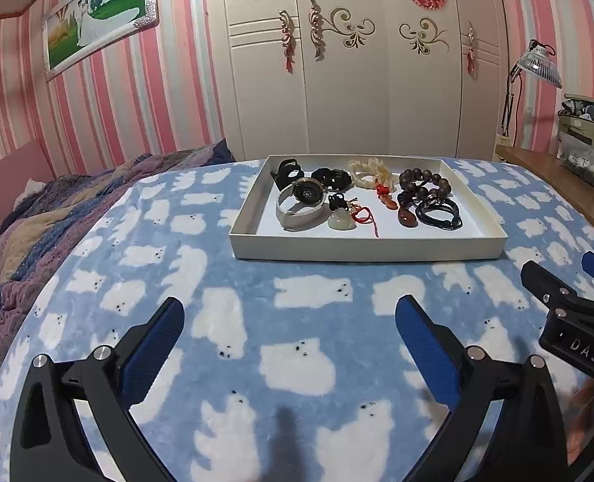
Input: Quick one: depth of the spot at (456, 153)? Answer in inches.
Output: about 45.0 in
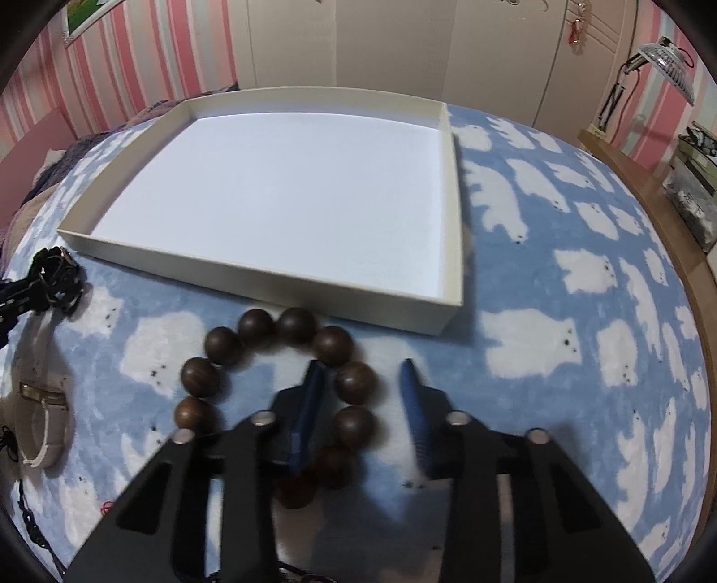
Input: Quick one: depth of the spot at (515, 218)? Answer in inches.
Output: about 7.3 in
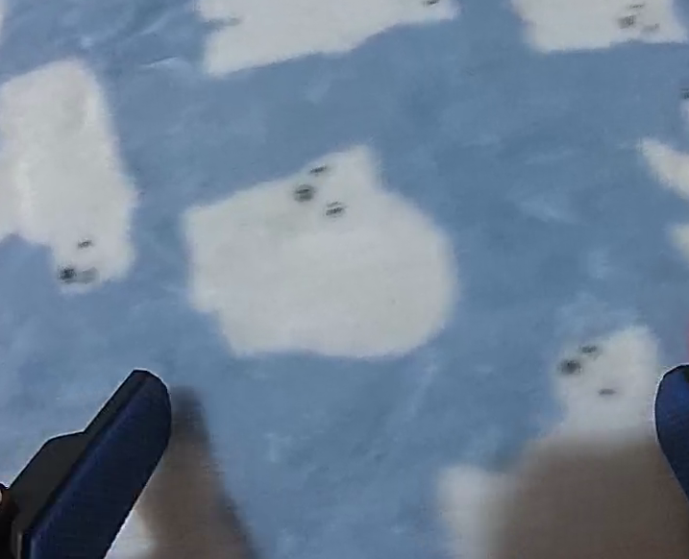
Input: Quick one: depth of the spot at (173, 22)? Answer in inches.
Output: about 6.5 in
